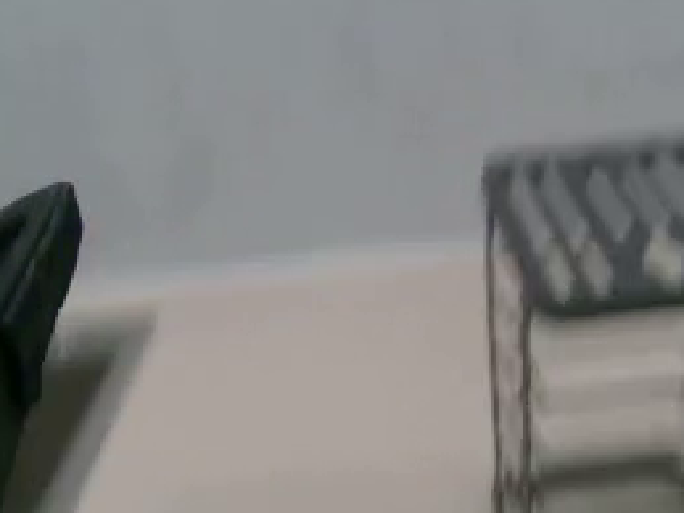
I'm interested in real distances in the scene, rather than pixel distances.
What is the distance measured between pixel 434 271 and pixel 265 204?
18.1 cm

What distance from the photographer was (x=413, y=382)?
0.656 m

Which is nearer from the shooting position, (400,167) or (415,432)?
(415,432)

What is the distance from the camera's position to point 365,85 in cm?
82.2

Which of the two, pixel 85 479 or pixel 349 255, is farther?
pixel 349 255

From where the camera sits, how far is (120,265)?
0.899m

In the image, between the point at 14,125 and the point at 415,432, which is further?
the point at 14,125

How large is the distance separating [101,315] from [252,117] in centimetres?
24.4

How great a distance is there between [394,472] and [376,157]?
377 millimetres

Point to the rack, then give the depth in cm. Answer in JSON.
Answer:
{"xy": [632, 382], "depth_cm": 61.7}

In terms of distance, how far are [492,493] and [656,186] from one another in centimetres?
22.7

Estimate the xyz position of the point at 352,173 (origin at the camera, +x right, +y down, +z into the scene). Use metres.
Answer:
(0.010, -0.081, 0.856)

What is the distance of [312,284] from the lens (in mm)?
856

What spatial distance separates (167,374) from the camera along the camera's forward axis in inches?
28.29

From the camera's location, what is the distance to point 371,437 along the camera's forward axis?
59.2 centimetres

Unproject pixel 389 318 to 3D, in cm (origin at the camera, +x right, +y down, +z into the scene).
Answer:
(4.1, 5.5, 76.4)

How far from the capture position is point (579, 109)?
82.8 cm

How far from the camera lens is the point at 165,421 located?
0.645m
